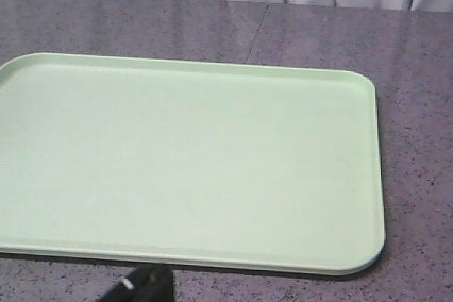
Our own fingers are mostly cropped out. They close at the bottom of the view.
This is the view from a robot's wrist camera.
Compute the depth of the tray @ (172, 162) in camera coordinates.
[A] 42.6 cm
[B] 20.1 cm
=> [A] 42.6 cm
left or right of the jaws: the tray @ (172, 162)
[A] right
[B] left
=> [B] left
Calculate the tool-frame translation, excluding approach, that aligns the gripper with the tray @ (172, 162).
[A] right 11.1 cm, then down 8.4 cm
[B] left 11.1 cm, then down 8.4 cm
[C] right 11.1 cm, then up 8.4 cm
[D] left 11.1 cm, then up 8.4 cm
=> [B] left 11.1 cm, then down 8.4 cm
